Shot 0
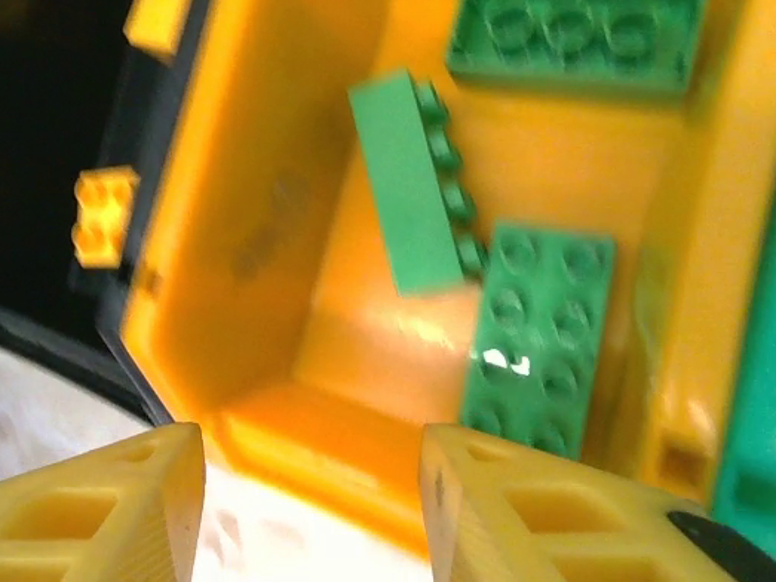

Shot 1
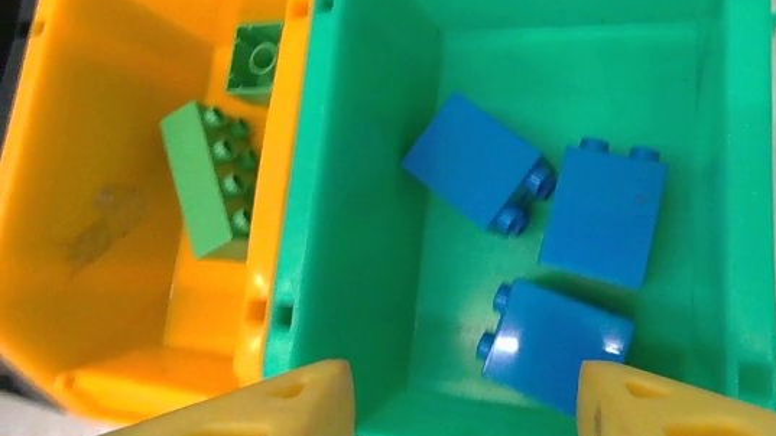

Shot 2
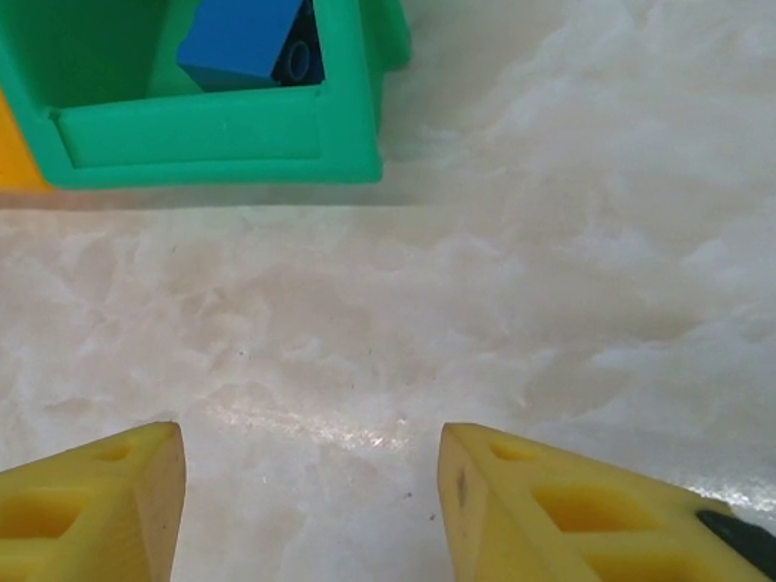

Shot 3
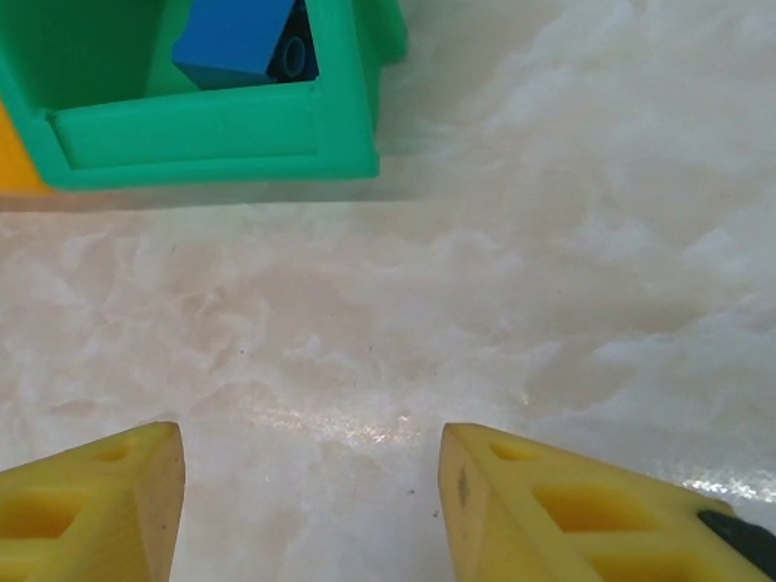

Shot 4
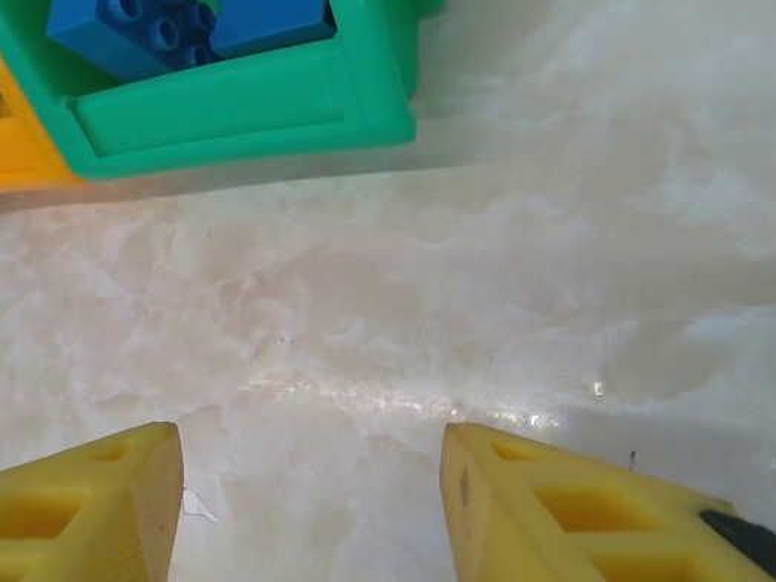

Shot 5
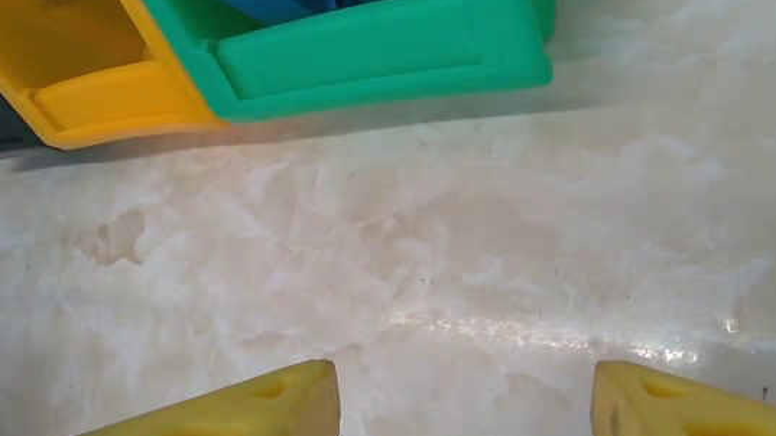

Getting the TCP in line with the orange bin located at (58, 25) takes 7.2 in left and 0.9 in up.
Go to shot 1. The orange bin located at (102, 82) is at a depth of 8.7 in.
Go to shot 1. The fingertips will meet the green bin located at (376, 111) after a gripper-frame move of 1.1 in left, 0.4 in up and 4.2 in forward.
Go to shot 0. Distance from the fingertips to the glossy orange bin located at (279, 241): 3.6 in.
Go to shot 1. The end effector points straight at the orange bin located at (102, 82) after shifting 5.6 in left and 0.3 in up.
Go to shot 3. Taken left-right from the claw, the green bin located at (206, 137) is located 1.2 in left.
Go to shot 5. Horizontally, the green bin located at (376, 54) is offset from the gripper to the left.
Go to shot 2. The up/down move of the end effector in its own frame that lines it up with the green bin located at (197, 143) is 0.8 in up.
